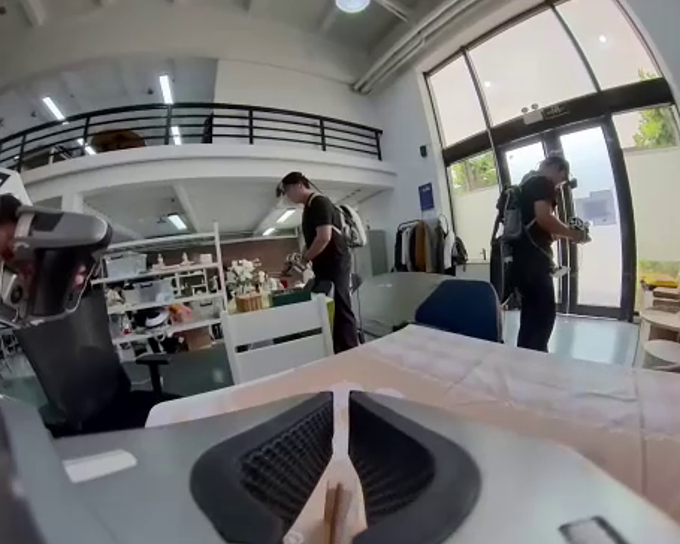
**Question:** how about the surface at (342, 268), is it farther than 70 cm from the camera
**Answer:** Yes.

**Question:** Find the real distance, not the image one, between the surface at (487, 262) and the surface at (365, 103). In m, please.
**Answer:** 4.133 m.

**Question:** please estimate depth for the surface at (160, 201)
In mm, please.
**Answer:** 3713 mm.

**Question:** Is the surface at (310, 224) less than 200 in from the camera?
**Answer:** Yes.

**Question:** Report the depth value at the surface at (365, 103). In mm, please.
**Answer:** 4303 mm.

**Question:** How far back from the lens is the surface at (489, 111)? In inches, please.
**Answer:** 106.4 in.

